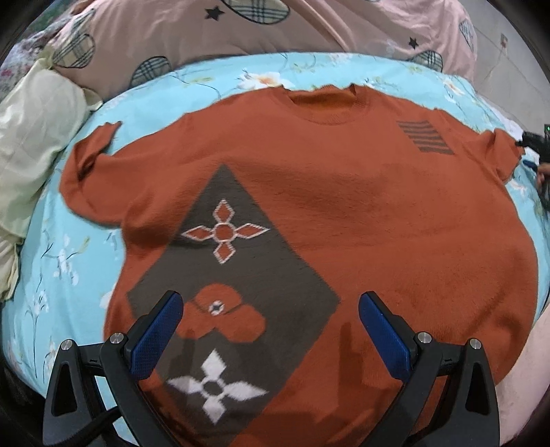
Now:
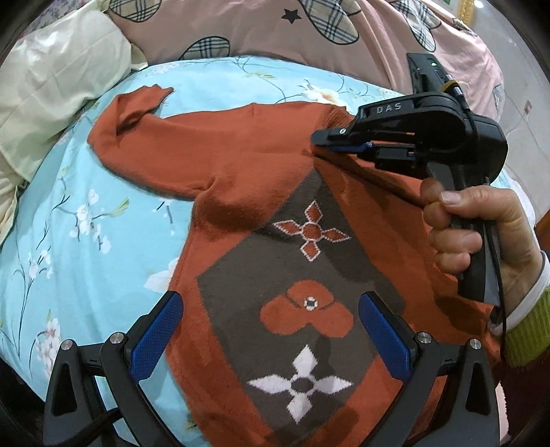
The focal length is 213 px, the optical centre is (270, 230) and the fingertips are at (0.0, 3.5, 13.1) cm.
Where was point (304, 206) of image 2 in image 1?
[212, 209]
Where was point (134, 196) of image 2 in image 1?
[93, 233]
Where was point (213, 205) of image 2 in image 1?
[129, 229]
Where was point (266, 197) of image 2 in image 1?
[169, 211]
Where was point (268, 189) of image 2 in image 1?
[171, 203]
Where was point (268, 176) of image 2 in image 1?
[174, 189]
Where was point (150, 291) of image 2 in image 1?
[102, 309]
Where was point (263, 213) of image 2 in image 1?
[170, 226]
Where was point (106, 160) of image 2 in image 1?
[73, 206]
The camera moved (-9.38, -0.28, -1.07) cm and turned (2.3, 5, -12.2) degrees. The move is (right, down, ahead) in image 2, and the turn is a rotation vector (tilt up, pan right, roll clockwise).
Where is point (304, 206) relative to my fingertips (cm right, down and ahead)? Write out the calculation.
In image 1: (212, 209)
Lens distortion: small
With the camera's turn undone = (212, 209) rotated by (-2.3, -5, 12.2) degrees = (197, 203)
Shift in x = 197 - 304 = -107 px
Pixels from centre = 197 - 270 = -73 px
Depth = (focal length * move right - pixels from centre * move ahead) / shift = (213 * (-9.38) - (-73) * (-1.07)) / (-107) = (-1997.94 - 78.11) / (-107) = -2076.05 / (-107) = 19.4 cm
Right of the camera = (x - centre x) * depth / focal length = (304 - 270) * 19.4 / 213 = 3.1 cm
Down from the camera = (y - centre y) * depth / focal length = (206 - 230) * 19.4 / 213 = -2.2 cm
Offset = (right, down, depth) - fingertips = (3.1, -2.2, 19.4) - (0.0, 3.5, 13.1) = (3.1, -5.7, 6.3) cm
Between the fingers? no
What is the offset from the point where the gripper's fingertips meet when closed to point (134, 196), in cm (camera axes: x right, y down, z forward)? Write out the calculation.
In image 1: (93, 233)
Lens distortion: too large to triangulate
Depth: about 18.8 cm
Right of the camera: about -14.3 cm
Down from the camera: about -3.6 cm
Offset = (right, down, depth) - fingertips = (-14.3, -3.6, 18.8) - (0.0, 3.5, 13.1) = (-14.3, -7.1, 5.7) cm
Between the fingers? no
